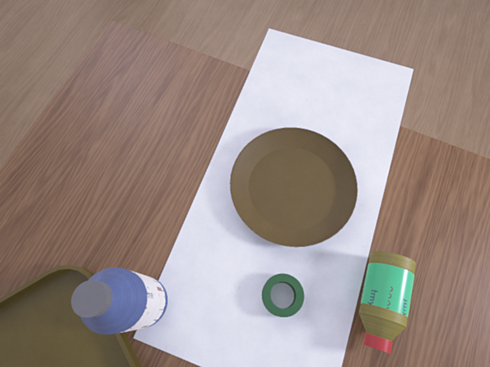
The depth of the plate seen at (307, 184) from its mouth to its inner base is 1.6 centimetres.
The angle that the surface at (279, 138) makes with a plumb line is 60°.
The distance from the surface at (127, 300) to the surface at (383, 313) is 27.8 centimetres.
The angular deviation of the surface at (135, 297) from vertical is 30°.
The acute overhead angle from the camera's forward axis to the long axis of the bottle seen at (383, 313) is 19°.
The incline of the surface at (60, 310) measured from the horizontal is 0°.
